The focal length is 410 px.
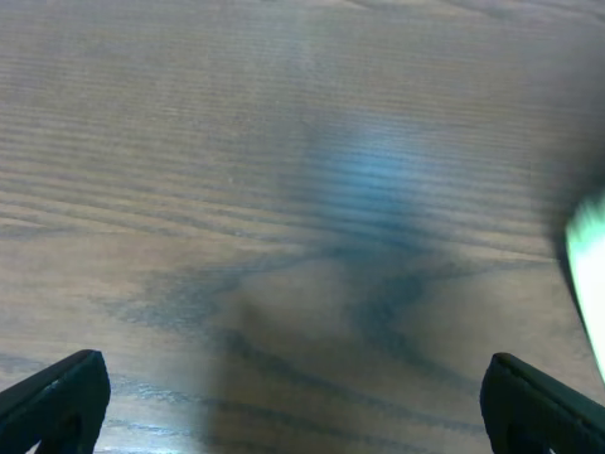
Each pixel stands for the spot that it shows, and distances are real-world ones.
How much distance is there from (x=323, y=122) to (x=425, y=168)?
0.211ft

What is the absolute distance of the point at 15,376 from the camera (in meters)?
0.178

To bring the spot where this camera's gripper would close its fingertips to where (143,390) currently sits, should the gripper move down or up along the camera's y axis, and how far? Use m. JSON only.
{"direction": "down", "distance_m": 0.038}

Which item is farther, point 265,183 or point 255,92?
point 255,92

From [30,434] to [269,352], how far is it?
12.5 cm

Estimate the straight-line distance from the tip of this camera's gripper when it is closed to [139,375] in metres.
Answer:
0.115

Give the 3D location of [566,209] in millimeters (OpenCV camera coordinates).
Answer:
(144, -9, 226)

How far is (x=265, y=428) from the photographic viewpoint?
0.175 meters

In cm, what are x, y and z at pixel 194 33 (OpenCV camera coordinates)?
(-7.1, -12.8, 26.8)

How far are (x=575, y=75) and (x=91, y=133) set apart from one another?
0.996 feet

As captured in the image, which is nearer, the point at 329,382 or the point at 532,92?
the point at 329,382

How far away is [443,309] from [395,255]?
0.114ft

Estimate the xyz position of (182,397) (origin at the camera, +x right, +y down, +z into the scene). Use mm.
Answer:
(-53, 75, 178)

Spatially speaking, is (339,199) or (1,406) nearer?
(1,406)

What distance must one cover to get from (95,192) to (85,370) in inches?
6.10

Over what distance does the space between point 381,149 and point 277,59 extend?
0.090 m

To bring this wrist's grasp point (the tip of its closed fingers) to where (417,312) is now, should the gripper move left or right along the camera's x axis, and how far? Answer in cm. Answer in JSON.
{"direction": "right", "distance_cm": 5.9}

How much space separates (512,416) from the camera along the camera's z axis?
8.3 centimetres

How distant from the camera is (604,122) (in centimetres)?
25.2

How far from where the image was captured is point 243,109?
24.4 centimetres

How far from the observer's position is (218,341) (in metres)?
0.189

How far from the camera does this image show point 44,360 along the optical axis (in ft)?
0.595

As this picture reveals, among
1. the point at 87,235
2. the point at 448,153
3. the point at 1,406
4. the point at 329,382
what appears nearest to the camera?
the point at 1,406

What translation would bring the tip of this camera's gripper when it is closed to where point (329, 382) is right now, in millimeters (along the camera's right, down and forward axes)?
(16, 36, 89)

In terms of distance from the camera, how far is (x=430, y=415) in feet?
0.592

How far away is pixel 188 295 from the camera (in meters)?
0.197

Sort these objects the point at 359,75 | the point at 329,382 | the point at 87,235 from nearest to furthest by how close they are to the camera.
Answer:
the point at 329,382 → the point at 87,235 → the point at 359,75
